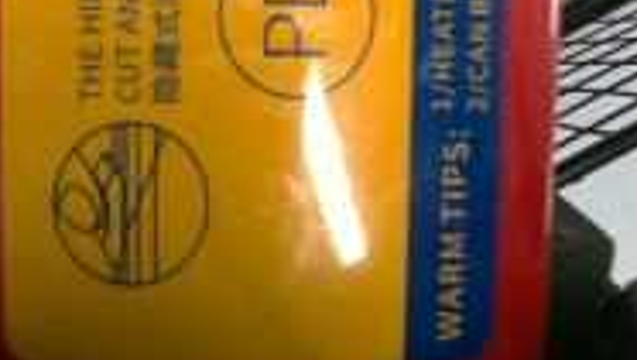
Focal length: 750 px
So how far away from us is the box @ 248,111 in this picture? 2.6 inches
